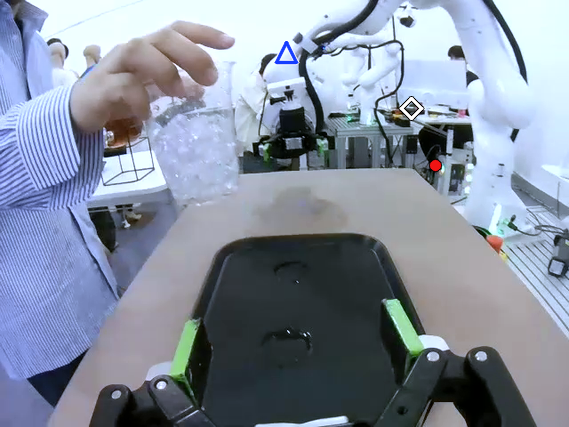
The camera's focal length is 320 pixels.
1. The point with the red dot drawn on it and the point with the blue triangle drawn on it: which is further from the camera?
the point with the red dot drawn on it
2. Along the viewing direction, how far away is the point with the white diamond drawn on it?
about 243.4 centimetres
